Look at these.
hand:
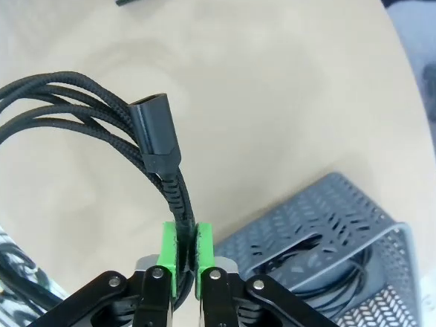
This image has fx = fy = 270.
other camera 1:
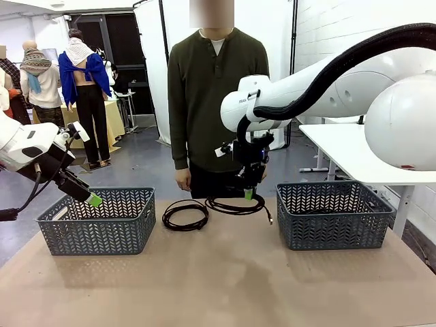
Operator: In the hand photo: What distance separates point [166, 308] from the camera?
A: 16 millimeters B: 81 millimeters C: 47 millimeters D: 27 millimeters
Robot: B
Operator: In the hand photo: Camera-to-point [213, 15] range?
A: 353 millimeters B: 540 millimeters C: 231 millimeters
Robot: C
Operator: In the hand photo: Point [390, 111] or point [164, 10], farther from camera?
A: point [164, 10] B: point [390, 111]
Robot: B
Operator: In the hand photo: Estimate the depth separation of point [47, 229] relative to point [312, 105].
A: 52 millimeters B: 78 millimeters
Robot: A
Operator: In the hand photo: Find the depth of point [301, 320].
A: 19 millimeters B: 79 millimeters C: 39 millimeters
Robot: B
